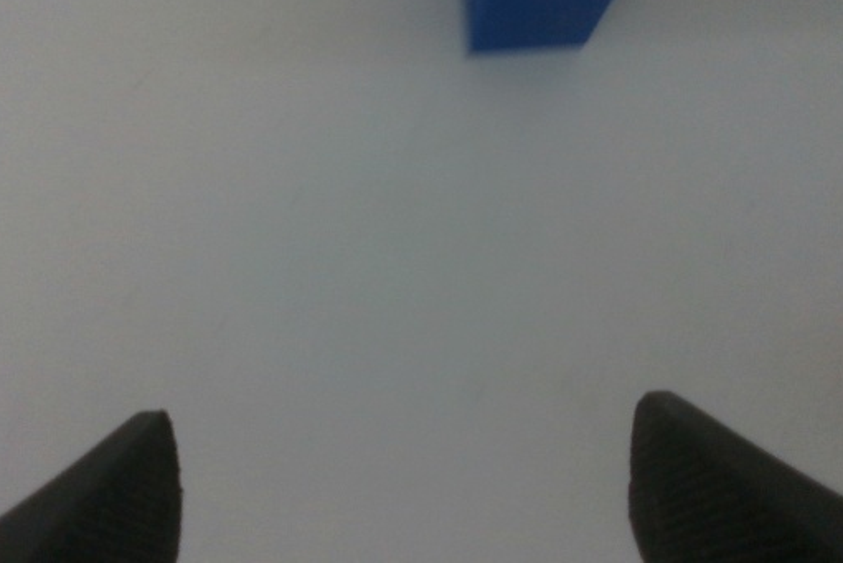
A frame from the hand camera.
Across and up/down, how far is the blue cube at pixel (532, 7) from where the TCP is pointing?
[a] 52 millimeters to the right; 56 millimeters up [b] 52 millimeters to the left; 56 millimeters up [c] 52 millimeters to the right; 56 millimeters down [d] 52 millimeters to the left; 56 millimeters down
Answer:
[a] 52 millimeters to the right; 56 millimeters up
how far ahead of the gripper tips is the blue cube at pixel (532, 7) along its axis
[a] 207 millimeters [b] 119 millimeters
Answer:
[a] 207 millimeters
